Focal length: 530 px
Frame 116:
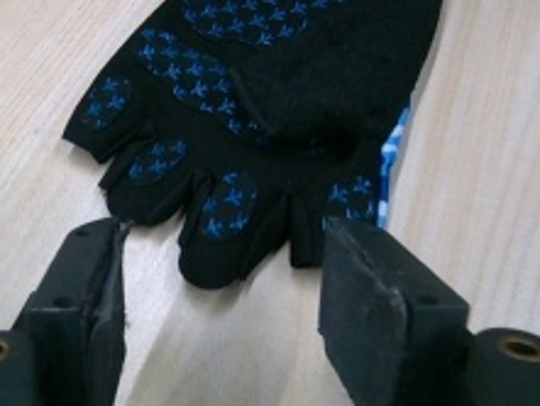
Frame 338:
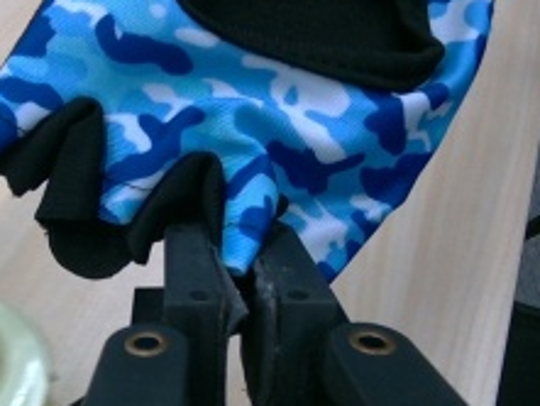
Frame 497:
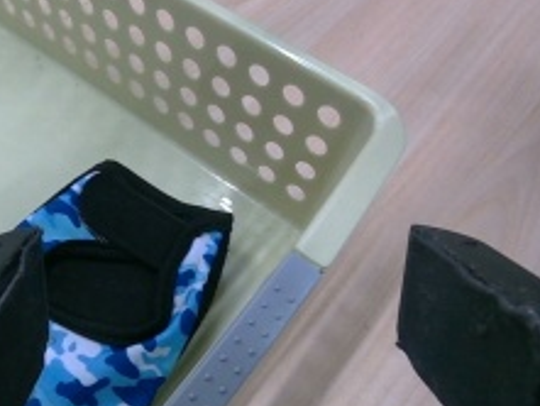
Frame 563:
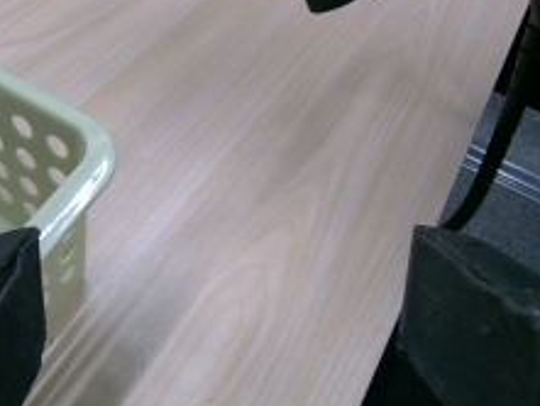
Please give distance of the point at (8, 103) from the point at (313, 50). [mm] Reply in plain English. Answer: About 229 millimetres.
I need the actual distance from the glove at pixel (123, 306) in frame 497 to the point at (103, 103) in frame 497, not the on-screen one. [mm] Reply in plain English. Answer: 123 millimetres
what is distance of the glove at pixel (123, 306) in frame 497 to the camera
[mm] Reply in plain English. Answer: Estimated at 188 millimetres.
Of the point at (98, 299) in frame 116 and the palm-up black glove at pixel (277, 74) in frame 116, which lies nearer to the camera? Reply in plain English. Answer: That would be the point at (98, 299) in frame 116.
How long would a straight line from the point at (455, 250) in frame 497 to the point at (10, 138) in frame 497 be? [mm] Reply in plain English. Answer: About 229 millimetres apart.
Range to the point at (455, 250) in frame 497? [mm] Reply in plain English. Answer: 82 millimetres from the camera.
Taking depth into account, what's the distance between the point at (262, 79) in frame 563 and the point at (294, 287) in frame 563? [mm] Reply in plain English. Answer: It comes to 139 millimetres.
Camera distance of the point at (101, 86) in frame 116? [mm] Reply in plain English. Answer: Its depth is about 149 millimetres.
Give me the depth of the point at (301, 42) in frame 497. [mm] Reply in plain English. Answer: 314 millimetres, roughly.
